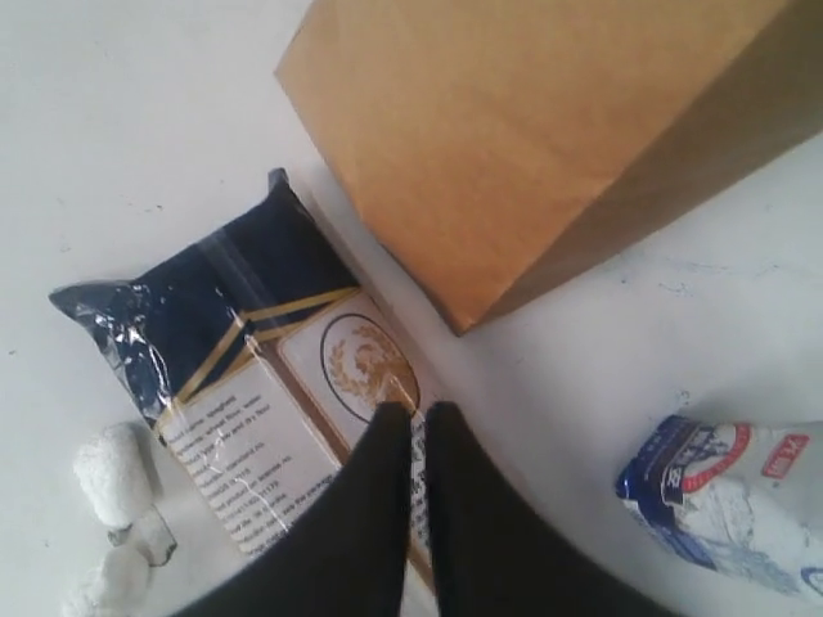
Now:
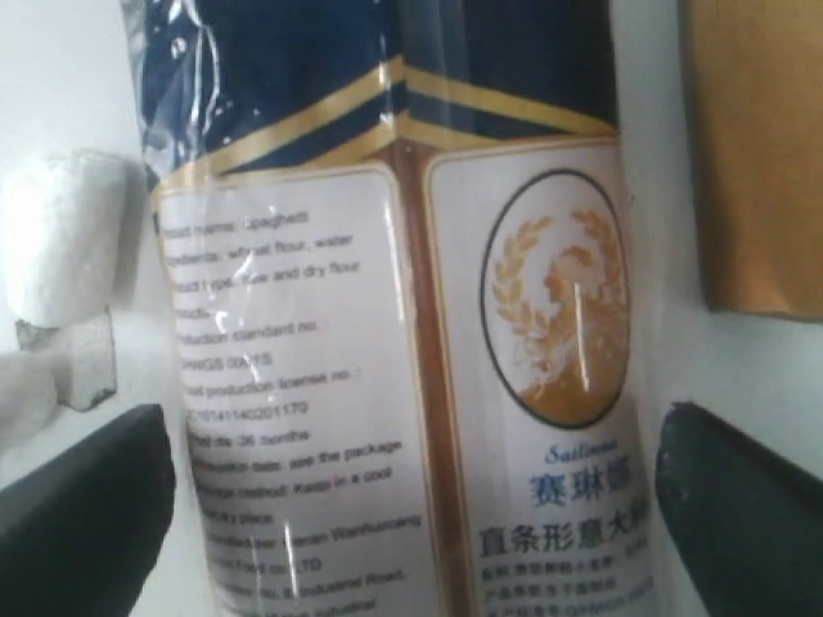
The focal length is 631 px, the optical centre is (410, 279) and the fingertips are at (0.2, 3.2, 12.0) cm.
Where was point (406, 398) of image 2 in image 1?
[322, 452]
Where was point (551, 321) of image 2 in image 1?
[368, 382]
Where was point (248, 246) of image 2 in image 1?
[214, 425]
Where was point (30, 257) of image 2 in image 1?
[106, 490]
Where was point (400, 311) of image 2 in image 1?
[298, 415]
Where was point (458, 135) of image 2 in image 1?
[284, 327]
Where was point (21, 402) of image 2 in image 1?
[132, 571]
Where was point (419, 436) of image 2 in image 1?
[337, 465]
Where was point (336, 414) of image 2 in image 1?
[293, 478]
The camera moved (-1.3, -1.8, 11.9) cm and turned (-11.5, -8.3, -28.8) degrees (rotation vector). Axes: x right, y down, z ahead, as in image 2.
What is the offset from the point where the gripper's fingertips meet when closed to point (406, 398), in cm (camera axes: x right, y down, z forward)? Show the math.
Match in image 1: (322, 452)
Lens distortion: small
Without the rotation = (322, 452) rotated by (11.5, 8.3, 28.8) degrees = (373, 286)
Parallax in y = 286 − 398 = -112 px
Pixels from centre = 286 − 279 = 7 px
Depth = (focal length × move down − pixels from centre × move ahead) / parallax = (631 × (-1.8) − 7 × 11.9) / (-112) = (-1135.8 − 83.3) / (-112) = -1219.1 / (-112) = 10.9 cm
Right of the camera = (x − centre x) × depth / focal length = (406 − 410) × 10.9 / 631 = -0.1 cm
Down from the camera = (y − centre y) × depth / focal length = (398 − 279) × 10.9 / 631 = 2.1 cm
From the fingertips = (right, down, depth) − fingertips = (-0.1, 2.1, 10.9) − (0.2, 3.2, 12.0) = (-0.3, -1.1, -1.1) cm
Between the fingers? maybe
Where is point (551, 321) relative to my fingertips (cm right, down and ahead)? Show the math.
Match in image 1: (368, 382)
Lens distortion: small
Without the rotation = (368, 382) rotated by (11.5, 8.3, 28.8) degrees = (443, 249)
Parallax in x = 443 − 551 = -108 px
Pixels from centre = 443 − 410 = 33 px
Depth = (focal length × move right − pixels from centre × move ahead) / parallax = (631 × (-1.3) − 33 × 11.9) / (-108) = (-820.3 − 392.7) / (-108) = -1213 / (-108) = 11.2 cm
Right of the camera = (x − centre x) × depth / focal length = (551 − 410) × 11.2 / 631 = 2.5 cm
Down from the camera = (y − centre y) × depth / focal length = (321 − 279) × 11.2 / 631 = 0.7 cm
From the fingertips = (right, down, depth) − fingertips = (2.5, 0.7, 11.2) − (0.2, 3.2, 12.0) = (2.3, -2.5, -0.8) cm
Between the fingers? no
